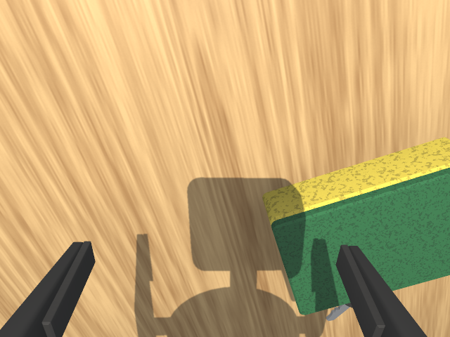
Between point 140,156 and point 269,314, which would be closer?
point 140,156

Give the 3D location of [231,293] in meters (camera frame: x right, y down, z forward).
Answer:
(0.005, 0.086, 0.232)

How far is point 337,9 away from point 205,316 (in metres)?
0.210

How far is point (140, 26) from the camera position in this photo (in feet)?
0.494

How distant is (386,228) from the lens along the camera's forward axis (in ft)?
0.560

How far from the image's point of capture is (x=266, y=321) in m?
0.248

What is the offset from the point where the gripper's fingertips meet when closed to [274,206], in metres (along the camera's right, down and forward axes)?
(0.029, -0.009, 0.060)

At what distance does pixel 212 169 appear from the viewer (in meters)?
0.186

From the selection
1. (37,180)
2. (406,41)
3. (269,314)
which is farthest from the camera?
(269,314)

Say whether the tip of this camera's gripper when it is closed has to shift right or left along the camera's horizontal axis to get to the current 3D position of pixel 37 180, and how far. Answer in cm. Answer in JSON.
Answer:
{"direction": "left", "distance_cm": 9.9}

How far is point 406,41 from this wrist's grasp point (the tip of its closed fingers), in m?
0.135

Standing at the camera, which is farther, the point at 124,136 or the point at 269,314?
the point at 269,314

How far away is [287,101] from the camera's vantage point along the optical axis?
0.171m

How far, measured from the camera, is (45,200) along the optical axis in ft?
0.617

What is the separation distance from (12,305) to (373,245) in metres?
0.230

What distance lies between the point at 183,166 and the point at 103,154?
0.043 meters

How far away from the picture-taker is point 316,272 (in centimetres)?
18.2

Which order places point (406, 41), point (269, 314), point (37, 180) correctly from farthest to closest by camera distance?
point (269, 314) → point (37, 180) → point (406, 41)

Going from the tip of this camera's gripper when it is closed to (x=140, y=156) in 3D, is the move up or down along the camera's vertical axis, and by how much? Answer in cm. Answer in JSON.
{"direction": "up", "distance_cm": 3.6}

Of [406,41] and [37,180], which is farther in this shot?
[37,180]

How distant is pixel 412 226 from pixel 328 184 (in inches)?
1.80

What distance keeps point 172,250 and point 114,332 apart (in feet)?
0.286

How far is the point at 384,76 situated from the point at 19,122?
0.603 feet

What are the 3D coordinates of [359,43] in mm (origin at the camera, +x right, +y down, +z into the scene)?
(64, -60, 160)

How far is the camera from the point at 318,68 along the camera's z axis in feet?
0.540

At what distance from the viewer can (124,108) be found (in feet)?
0.548

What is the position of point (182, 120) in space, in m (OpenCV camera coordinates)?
(-0.022, -0.024, 0.172)
